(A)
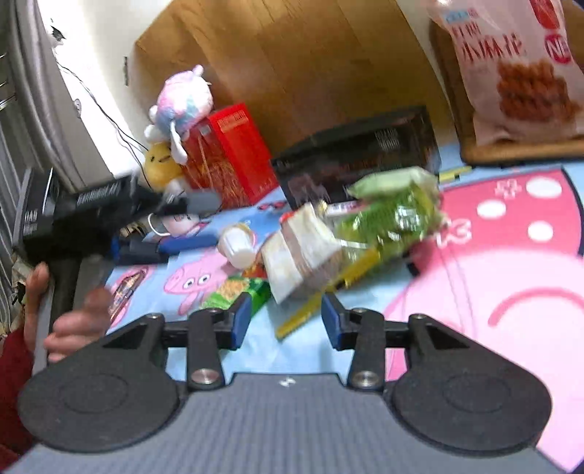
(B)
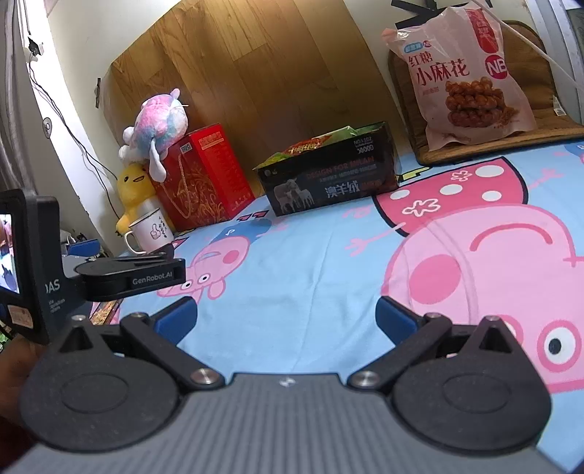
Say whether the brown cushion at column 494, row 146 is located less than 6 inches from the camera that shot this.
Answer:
No
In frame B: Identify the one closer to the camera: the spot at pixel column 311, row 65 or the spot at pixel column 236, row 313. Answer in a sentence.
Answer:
The spot at pixel column 236, row 313 is closest.
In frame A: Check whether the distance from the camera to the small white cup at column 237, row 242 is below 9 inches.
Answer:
No
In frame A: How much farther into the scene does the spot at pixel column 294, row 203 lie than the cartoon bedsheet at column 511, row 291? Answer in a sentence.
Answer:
It's 10.2 inches deeper.
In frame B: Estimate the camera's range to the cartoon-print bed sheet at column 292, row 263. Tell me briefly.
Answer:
Looks like 11.6 inches.
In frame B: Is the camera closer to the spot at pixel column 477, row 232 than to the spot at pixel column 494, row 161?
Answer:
Yes
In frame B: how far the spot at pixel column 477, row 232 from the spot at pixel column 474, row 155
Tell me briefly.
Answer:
approx 7.7 inches
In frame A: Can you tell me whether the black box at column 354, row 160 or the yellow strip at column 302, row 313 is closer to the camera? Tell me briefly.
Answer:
Going with the yellow strip.
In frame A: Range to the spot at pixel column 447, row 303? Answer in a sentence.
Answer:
The camera is 5.6 inches from the spot at pixel column 447, row 303.
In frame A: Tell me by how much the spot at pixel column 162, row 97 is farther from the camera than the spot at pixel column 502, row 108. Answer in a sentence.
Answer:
That's about 9.8 inches.
